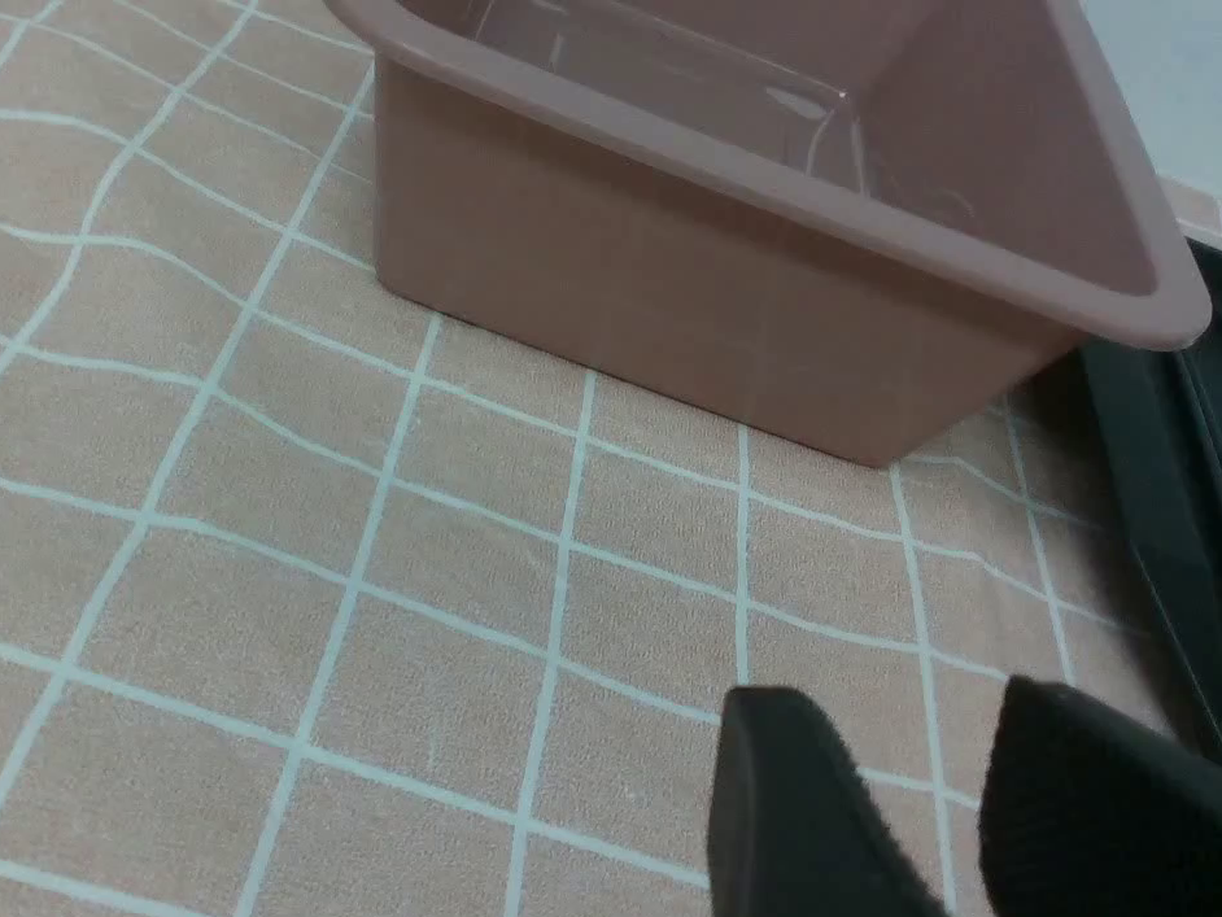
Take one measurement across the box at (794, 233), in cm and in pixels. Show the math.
Actual size ≈ 21.1 cm
Edge pixels: (374, 233), (1181, 233)
Size in pixels = 1181 − 374 = 807 px
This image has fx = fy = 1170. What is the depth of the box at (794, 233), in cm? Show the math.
Depth = focal length × actual size ÷ size in pixels = 1170 × 21.1 ÷ 807 = 30.6 cm
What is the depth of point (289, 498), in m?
0.274
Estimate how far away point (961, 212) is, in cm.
39.5
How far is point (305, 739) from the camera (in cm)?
23.5
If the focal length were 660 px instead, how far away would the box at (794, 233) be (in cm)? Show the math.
Depth = focal length × actual size ÷ size in pixels = 660 × 21.1 ÷ 807 = 17.3 cm
